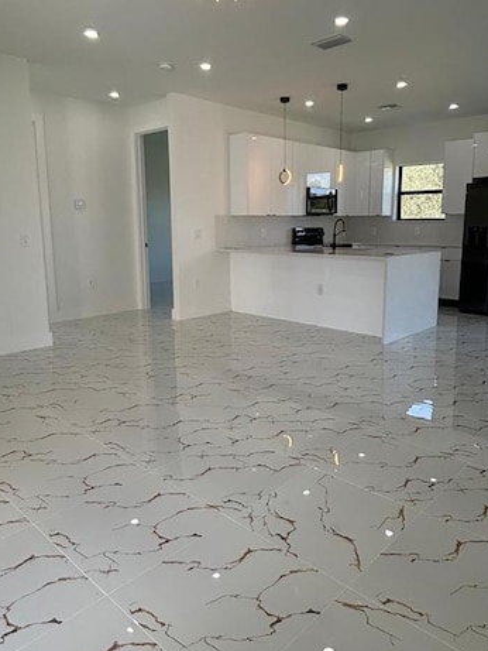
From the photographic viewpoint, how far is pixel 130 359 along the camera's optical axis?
4.69 meters

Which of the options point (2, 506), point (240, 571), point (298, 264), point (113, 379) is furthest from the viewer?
point (298, 264)

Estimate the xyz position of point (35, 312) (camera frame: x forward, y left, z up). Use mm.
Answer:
(5151, 2143, 155)

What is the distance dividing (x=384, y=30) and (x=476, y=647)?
13.5ft

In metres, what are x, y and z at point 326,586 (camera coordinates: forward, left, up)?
(1.81, -0.30, -0.92)

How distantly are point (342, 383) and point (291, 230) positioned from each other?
4.38 meters

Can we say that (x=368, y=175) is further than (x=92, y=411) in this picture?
Yes

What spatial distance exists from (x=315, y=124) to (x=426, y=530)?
7032 mm

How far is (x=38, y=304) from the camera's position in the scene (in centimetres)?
516

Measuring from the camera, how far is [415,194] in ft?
25.9

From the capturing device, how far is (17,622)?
1.70 metres

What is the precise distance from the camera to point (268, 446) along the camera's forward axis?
2.88 metres

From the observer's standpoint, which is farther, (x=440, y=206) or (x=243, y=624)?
(x=440, y=206)

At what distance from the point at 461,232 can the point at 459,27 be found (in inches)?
157

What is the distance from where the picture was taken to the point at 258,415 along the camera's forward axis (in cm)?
333

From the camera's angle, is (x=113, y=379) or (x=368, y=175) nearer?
(x=113, y=379)

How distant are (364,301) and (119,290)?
352 cm

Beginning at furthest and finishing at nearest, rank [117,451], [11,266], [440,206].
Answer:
[440,206], [11,266], [117,451]

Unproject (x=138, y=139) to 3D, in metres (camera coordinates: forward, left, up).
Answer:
(6.65, 1.43, 2.58)

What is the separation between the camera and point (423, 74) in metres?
5.00

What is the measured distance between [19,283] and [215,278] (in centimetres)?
257

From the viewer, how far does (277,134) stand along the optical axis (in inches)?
287

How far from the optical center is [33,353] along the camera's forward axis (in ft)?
16.2
